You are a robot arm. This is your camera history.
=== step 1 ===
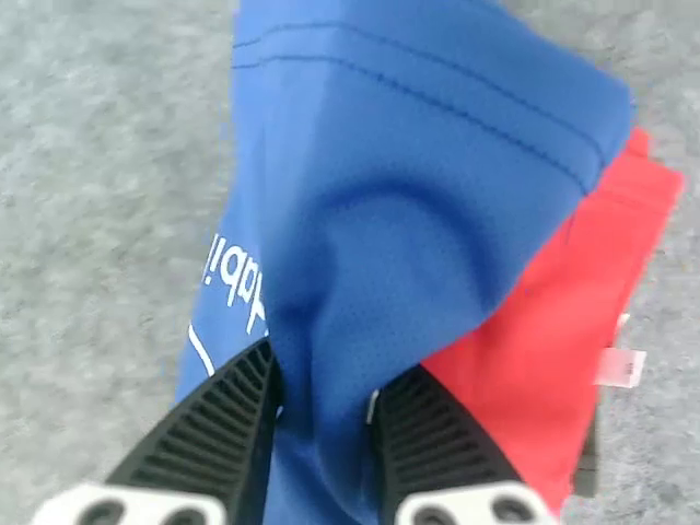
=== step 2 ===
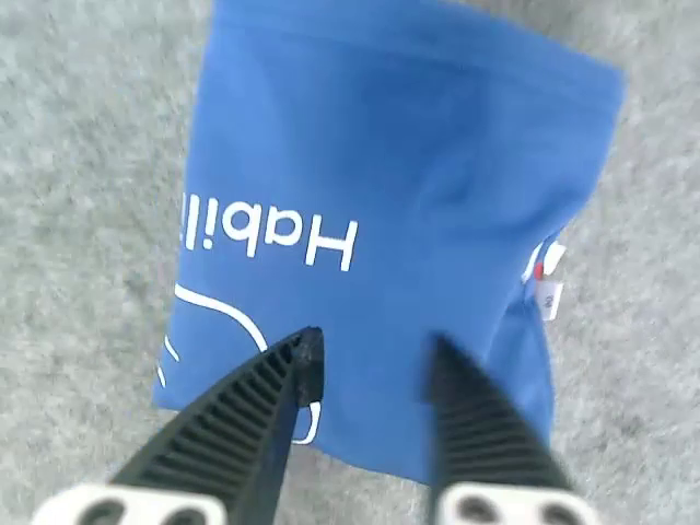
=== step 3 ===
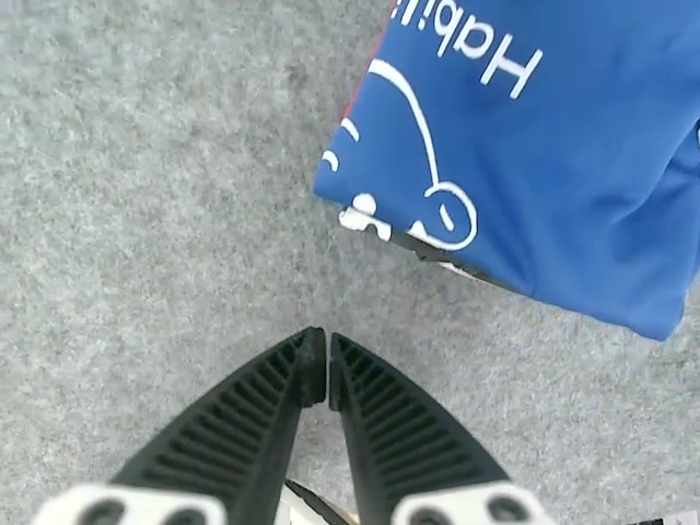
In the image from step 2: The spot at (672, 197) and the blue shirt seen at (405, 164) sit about 15.2 cm from each other.
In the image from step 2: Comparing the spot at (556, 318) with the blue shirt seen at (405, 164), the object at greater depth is the spot at (556, 318).
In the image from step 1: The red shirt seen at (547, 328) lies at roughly 20.3 cm from the camera.
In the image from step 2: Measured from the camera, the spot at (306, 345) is 12.7 cm away.
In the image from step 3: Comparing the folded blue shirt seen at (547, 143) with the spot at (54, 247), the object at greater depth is the spot at (54, 247).
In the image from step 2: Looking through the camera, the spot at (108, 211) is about 24.2 cm away.
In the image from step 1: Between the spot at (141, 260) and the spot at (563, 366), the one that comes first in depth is the spot at (563, 366).
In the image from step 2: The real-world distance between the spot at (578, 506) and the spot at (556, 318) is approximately 20.3 cm.
